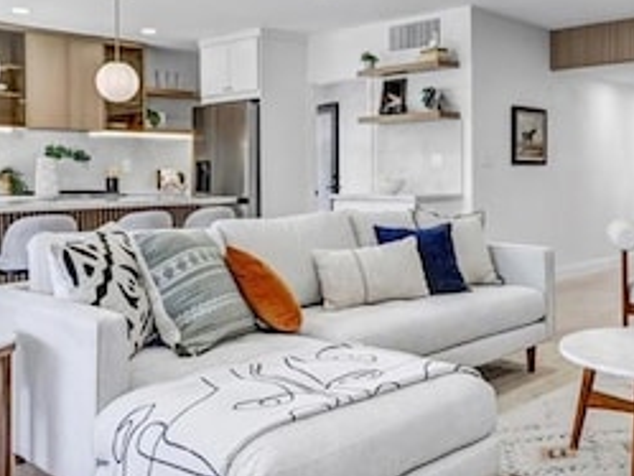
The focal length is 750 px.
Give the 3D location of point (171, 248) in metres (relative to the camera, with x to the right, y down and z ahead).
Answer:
(-0.55, 0.03, 2.95)

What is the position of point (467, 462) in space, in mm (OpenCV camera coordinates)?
(450, 655, 2238)

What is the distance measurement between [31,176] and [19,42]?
1.34 metres

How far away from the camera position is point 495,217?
6828mm

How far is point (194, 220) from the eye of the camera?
17.3 feet

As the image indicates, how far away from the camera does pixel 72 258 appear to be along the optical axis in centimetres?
270

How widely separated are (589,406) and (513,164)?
447 centimetres

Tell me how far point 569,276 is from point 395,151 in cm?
230

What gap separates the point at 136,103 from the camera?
27.2 ft

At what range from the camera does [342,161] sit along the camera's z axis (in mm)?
7864

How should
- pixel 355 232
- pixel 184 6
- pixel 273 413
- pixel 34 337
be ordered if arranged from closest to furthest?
pixel 273 413 → pixel 34 337 → pixel 355 232 → pixel 184 6

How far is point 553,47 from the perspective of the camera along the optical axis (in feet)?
24.0

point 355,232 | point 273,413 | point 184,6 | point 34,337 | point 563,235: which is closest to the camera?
point 273,413

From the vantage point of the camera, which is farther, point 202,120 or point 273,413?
point 202,120

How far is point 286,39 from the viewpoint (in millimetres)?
7745

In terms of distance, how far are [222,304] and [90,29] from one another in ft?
18.4

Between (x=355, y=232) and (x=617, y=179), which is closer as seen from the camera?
(x=355, y=232)

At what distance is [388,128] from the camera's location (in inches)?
291

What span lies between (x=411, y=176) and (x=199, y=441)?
551 centimetres

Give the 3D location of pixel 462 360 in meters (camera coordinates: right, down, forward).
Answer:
(0.69, 0.57, 3.55)

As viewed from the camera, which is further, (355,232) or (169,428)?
(355,232)

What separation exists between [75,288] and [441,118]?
15.0 ft

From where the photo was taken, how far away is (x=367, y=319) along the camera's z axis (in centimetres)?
327
